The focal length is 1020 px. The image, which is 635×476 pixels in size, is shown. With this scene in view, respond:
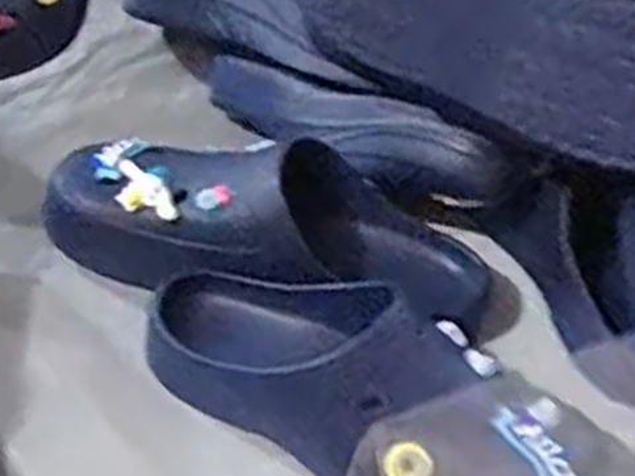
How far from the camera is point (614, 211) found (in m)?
0.717

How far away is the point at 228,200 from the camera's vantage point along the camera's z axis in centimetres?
67.5

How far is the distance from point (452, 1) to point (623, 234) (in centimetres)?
18.9

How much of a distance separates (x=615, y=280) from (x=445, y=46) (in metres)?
0.189

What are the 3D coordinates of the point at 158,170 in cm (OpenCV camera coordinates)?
(-11.1, -4.8, 70.9)

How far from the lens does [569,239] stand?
72.9 centimetres

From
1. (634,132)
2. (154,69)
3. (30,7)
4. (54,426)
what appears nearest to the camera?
(54,426)

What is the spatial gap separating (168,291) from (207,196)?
2.67 inches

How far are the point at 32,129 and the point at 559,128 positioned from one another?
42.0cm

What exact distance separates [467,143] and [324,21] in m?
0.132

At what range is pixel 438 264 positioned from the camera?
28.33 inches

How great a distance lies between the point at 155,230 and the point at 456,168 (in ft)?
0.709

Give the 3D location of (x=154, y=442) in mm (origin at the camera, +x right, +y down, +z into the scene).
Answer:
(-99, 125, 617)

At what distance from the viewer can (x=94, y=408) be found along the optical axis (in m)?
0.626

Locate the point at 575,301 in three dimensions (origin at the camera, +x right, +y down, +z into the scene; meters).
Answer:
(0.168, 0.042, 0.722)

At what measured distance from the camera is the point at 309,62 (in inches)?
31.25

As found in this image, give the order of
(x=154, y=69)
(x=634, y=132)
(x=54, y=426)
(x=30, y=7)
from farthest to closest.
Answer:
(x=154, y=69) > (x=30, y=7) > (x=634, y=132) > (x=54, y=426)

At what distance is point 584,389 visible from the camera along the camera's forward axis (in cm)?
69.8

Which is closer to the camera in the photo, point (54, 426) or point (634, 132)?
point (54, 426)

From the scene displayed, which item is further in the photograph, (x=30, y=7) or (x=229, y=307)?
(x=30, y=7)

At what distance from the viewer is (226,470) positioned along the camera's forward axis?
605 mm

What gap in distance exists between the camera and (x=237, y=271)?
67.0 cm

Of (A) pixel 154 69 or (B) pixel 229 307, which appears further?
(A) pixel 154 69
